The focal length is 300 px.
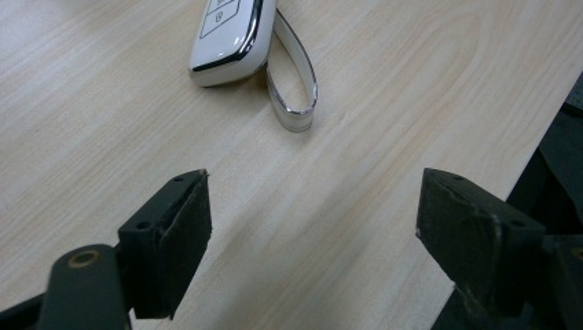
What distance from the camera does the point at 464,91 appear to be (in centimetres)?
15.4

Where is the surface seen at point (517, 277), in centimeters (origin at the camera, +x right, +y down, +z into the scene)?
(4.8, 2.4, 6.3)

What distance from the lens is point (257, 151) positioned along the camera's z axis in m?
0.138

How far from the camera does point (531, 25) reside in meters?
0.172

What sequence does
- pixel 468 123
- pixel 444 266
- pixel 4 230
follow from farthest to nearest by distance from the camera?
pixel 468 123, pixel 4 230, pixel 444 266

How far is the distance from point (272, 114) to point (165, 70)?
0.197ft

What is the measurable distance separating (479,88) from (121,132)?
180 mm

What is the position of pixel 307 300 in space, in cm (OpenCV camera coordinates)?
(0.6, 5.3, 11.7)

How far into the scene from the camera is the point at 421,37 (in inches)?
6.51

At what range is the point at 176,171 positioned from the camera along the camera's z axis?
0.133 m

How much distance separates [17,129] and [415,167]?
185 millimetres

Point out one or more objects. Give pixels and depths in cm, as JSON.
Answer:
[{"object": "fob", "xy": [227, 36], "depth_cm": 12.9}]

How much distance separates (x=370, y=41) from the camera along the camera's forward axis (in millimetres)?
163

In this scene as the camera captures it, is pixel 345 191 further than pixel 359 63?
No

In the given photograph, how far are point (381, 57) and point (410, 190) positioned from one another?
0.074 meters

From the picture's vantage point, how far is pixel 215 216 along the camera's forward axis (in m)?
0.127

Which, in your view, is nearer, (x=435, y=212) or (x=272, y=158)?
(x=435, y=212)

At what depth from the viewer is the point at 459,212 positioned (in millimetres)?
76
